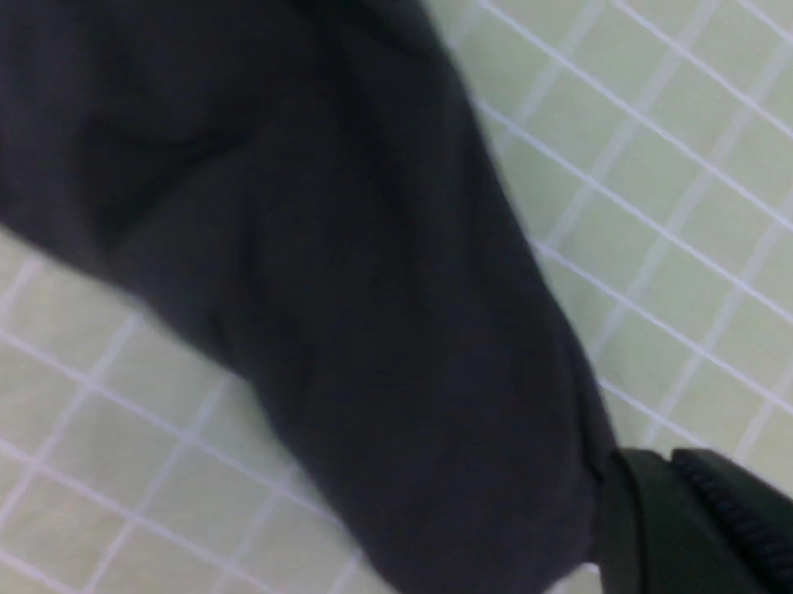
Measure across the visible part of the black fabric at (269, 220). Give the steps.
Physical size ~ 16.2 cm
Edges: (175, 328), (434, 34)
Apparent size = sqrt((434 - 175)**2 + (328 - 34)**2) = 392 px
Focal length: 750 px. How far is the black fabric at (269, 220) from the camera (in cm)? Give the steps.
Depth = focal length * physical size / apparent size = 750 * 16.2 / 392 = 31.0 cm
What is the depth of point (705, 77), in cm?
36.3
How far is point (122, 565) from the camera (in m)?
0.324
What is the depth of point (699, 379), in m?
0.366
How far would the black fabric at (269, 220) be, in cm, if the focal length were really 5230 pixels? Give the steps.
Depth = focal length * physical size / apparent size = 5230 * 16.2 / 392 = 216.1 cm
